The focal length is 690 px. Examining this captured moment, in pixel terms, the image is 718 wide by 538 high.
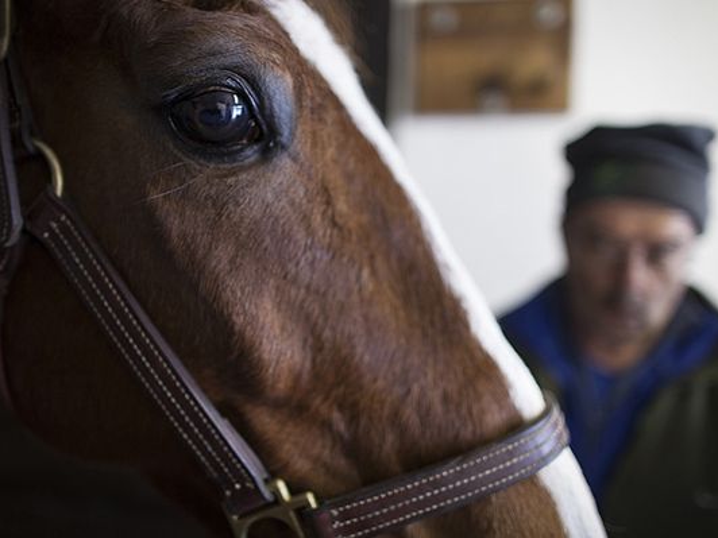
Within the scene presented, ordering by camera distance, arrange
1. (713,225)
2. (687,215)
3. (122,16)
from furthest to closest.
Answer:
1. (713,225)
2. (687,215)
3. (122,16)

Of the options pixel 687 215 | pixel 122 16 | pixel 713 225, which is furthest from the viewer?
pixel 713 225

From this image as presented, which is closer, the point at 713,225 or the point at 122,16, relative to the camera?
the point at 122,16

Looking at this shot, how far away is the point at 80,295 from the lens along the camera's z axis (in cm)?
52

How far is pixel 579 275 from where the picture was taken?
110 centimetres

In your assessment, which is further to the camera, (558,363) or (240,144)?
(558,363)

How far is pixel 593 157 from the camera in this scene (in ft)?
3.37

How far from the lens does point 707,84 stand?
1640mm

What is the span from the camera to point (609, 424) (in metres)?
1.02

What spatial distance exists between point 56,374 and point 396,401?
0.27 meters

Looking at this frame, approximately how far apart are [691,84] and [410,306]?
1.44m

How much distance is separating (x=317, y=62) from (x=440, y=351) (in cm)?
24

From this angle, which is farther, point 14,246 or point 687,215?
point 687,215

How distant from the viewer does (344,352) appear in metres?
0.50

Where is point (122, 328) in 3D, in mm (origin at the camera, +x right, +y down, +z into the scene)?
(-175, 44, 507)

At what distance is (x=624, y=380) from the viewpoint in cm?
105

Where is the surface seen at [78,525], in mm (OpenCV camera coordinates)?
(-634, 580, 1550)

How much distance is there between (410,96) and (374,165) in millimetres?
1342

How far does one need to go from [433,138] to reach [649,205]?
0.86 meters

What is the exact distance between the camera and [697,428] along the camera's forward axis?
100 centimetres

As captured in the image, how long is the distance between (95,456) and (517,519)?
0.34 meters

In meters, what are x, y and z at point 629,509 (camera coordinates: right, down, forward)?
(0.38, 0.33, 0.96)

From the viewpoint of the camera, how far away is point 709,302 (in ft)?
3.63
